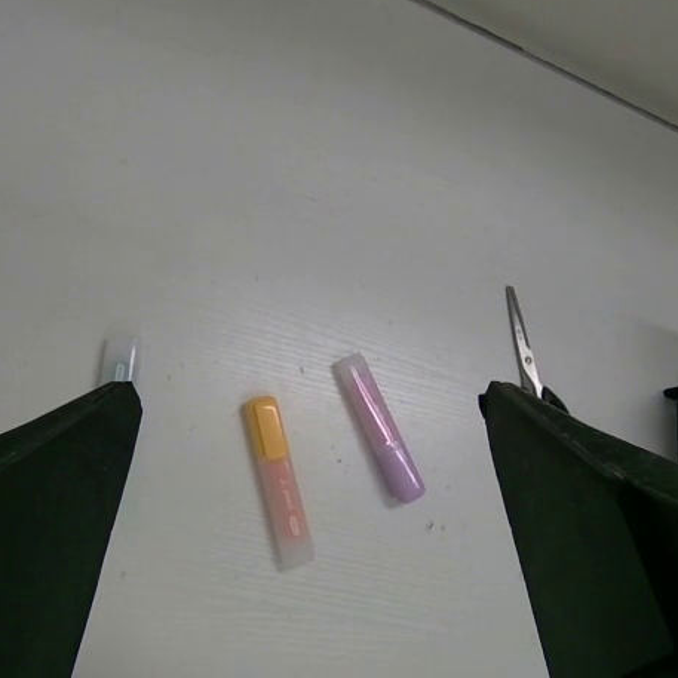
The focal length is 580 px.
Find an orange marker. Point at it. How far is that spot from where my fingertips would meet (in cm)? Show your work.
Where the fingertips would meet: pixel (310, 393), depth ≈ 14.9 cm
Orange marker: pixel (276, 478), depth ≈ 39.9 cm
Ahead = object depth - fingertip depth = 39.9 - 14.9 = 25.0 cm
Right of the fingertips ≈ -3.3 cm
Down from the fingertips ≈ 8.5 cm
Distance = √(ahead² + right² + down²) = √(25.0² + (-3.3)² + 8.5²) = 26.6 cm
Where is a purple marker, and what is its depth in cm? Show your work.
Position in the image: (379, 448)
Edge pixels: (345, 358), (412, 501)
Size in the image = √((412 - 345)² + (501 - 358)²) = 158 px
Physical size ≈ 11.7 cm
Depth = focal length × physical size / size in the image = 580 × 11.7 / 158 = 42.9 cm
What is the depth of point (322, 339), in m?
0.45
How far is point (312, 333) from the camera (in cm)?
45.2
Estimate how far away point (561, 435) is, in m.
0.10
